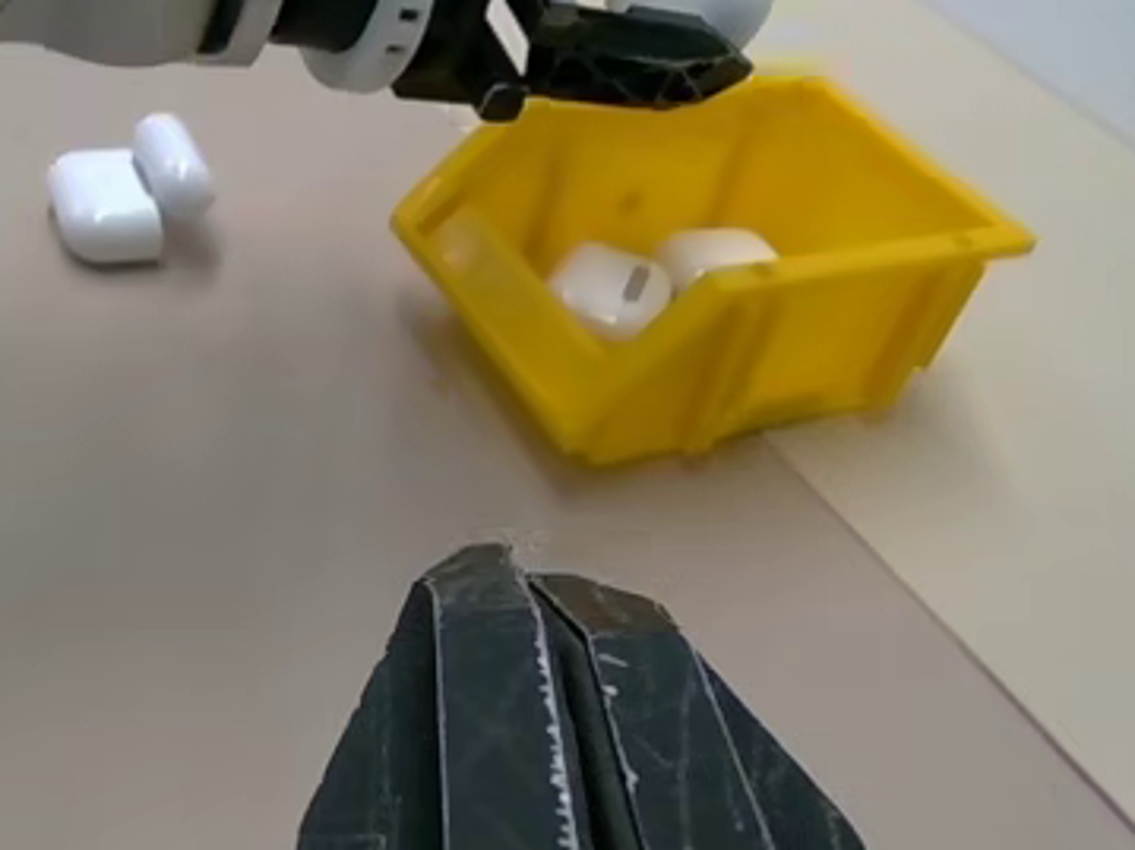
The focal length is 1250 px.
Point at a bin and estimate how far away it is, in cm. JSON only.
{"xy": [766, 342], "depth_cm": 35.9}
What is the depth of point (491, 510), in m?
0.366
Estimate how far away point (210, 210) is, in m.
0.452
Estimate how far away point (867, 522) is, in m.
0.396
